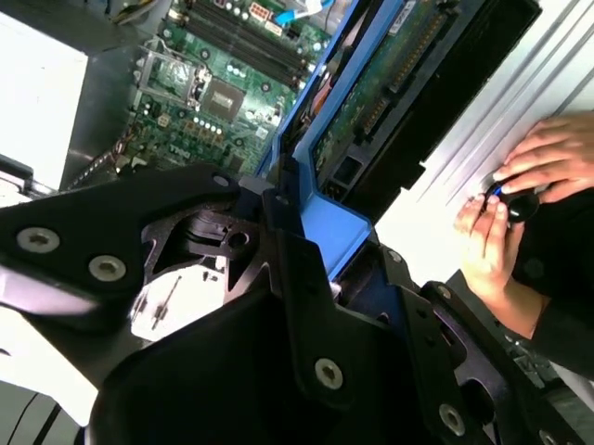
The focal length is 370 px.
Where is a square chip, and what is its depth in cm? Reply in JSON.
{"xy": [224, 99], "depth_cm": 42.5}
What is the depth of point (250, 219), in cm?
11.0
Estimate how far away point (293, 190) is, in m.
0.136
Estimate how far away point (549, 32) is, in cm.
40.7
